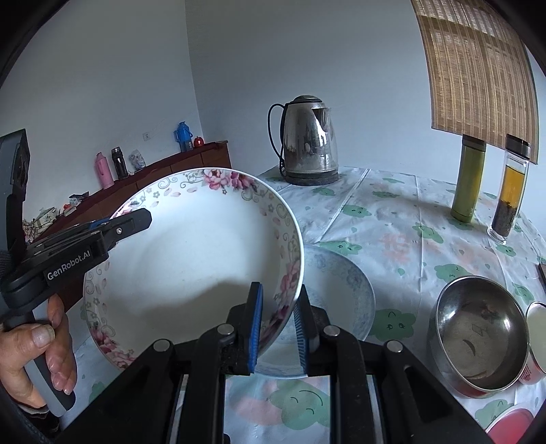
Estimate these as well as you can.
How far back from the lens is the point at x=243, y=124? Roughly 2.08 m.
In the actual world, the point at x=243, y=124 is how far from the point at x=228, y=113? Approximately 0.25 m.
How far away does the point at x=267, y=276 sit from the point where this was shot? About 0.14 m from the camera.
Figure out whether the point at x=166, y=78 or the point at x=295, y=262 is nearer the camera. It's the point at x=295, y=262.
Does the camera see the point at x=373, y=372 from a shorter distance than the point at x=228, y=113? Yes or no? Yes.
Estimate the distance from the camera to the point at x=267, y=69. Somewhere near 1.56 m.
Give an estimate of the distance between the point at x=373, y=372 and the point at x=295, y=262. 0.08 m
